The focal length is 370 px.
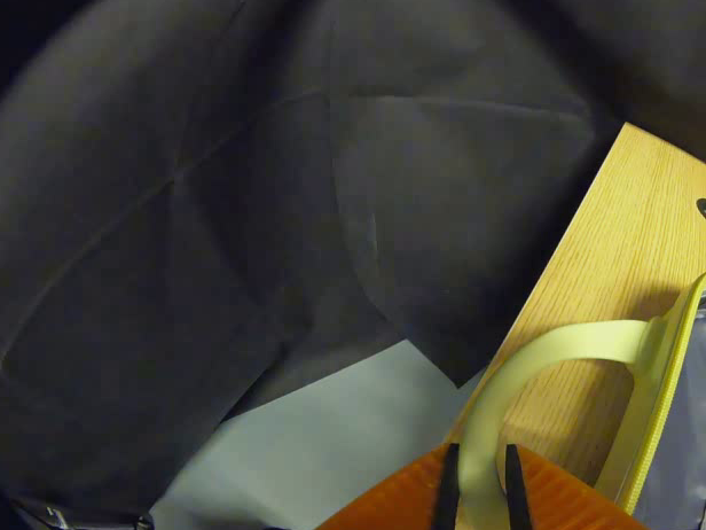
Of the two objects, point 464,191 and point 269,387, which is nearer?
point 464,191

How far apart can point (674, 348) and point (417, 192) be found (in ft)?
1.565

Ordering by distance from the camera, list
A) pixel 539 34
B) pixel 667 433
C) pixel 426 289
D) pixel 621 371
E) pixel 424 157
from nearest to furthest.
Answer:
pixel 667 433, pixel 621 371, pixel 539 34, pixel 424 157, pixel 426 289

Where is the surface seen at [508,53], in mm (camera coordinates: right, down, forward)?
(171, -331, 387)

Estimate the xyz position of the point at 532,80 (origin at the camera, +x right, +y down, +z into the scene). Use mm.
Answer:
(216, -300, 407)

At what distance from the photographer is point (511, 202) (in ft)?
1.790

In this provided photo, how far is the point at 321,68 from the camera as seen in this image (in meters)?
0.423

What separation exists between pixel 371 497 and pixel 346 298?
64.7 centimetres

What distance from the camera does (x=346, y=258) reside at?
2.186ft

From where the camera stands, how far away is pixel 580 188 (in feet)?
1.665

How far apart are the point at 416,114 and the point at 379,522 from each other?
0.508m

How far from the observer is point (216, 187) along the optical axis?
0.464 m

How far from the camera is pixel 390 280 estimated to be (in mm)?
701

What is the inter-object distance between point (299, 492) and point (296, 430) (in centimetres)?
18.0

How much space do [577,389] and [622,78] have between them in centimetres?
45.5

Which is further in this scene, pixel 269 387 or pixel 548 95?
pixel 269 387

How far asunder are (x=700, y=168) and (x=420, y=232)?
0.464m

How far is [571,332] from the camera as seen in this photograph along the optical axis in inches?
6.36

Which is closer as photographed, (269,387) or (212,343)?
(212,343)

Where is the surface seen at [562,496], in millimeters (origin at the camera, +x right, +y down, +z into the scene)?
(58, 82, 79)

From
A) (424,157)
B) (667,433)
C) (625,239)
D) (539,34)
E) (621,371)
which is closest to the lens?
(667,433)

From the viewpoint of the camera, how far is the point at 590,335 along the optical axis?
157mm

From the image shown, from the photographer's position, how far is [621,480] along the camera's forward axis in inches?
3.41
